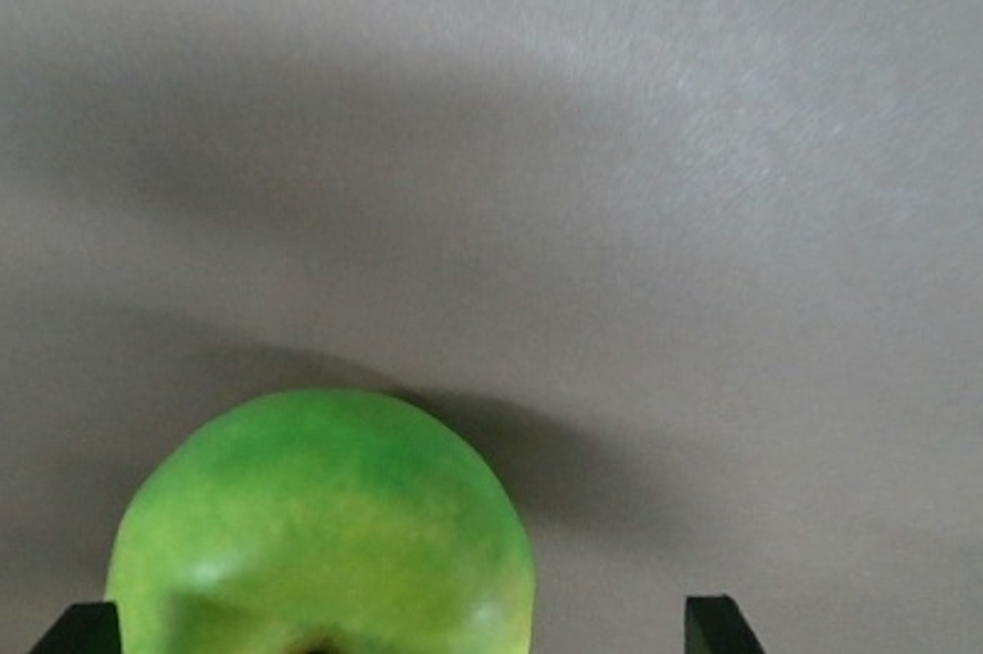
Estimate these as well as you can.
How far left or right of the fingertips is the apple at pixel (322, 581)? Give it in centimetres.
Around 1.3 centimetres left.
